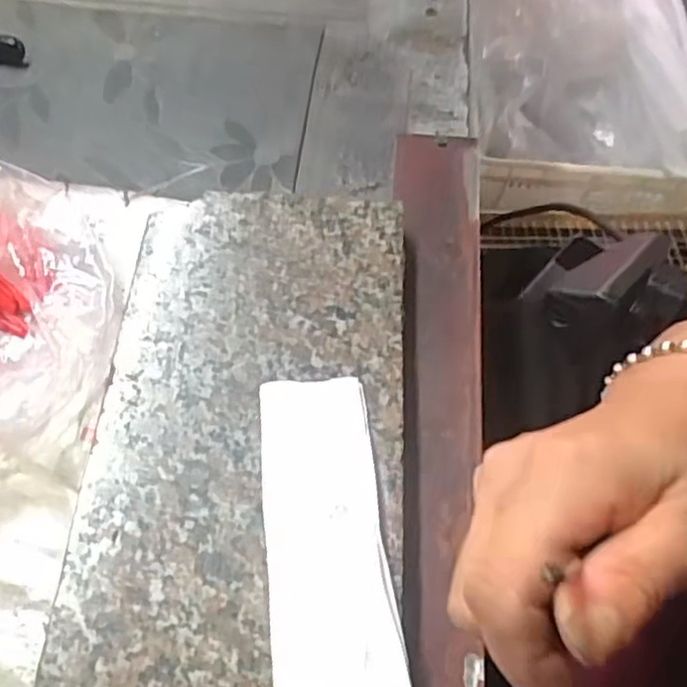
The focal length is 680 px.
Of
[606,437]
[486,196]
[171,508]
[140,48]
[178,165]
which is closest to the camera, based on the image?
[606,437]

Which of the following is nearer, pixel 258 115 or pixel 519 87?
pixel 258 115

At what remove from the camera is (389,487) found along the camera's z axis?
280 millimetres

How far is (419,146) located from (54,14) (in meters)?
0.27

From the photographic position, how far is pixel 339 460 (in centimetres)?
27.9

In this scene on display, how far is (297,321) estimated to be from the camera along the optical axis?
31.7 cm

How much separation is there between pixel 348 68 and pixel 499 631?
363mm

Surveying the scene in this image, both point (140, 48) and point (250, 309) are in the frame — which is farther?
point (140, 48)

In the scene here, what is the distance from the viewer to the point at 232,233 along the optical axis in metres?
0.34

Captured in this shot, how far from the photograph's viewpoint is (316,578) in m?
0.26

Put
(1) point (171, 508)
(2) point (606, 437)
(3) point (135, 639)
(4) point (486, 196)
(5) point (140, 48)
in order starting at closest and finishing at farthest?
(2) point (606, 437), (3) point (135, 639), (1) point (171, 508), (5) point (140, 48), (4) point (486, 196)

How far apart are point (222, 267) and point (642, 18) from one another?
1.16 meters

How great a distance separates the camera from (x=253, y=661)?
0.793 feet

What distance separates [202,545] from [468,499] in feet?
0.39

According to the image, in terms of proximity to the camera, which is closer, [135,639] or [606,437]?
[606,437]

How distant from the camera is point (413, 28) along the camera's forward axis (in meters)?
0.47

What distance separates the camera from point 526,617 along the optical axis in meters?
0.18

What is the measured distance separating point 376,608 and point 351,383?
92mm

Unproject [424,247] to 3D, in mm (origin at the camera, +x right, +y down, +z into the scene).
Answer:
(42, -51, 373)

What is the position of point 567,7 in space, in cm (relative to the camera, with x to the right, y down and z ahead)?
(35.4, -53.9, 115.9)

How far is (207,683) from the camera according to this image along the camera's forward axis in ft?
0.78

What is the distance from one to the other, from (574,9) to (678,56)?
20.1 centimetres

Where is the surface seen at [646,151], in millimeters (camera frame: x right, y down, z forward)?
(445, -283, 1074)
